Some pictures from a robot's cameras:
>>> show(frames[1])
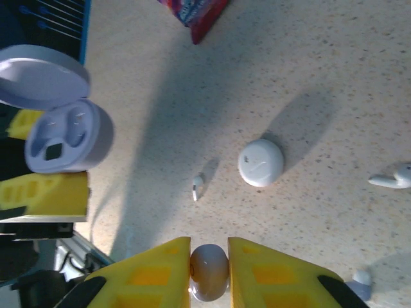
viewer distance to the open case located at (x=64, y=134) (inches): 5.3
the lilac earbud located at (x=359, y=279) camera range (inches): 8.0
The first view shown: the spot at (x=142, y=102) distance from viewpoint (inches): 17.7
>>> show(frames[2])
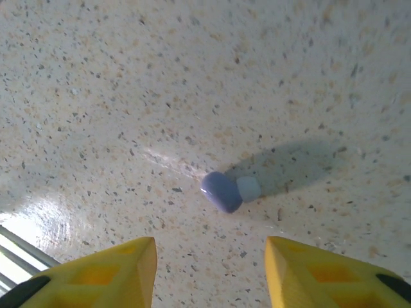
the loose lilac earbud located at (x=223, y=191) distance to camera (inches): 4.4
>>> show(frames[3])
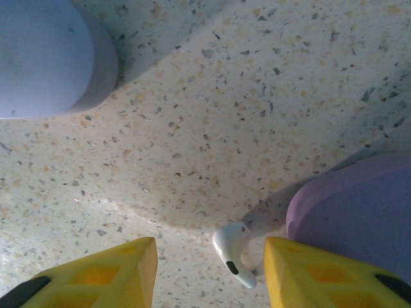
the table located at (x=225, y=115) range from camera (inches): 4.0
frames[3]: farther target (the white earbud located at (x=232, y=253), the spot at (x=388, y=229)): white earbud located at (x=232, y=253)
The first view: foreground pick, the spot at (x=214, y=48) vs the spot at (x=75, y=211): spot at (x=75, y=211)
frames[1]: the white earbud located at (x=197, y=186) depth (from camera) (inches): 12.8
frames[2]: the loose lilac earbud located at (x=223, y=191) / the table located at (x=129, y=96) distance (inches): 2.9
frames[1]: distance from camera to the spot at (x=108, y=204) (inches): 20.1
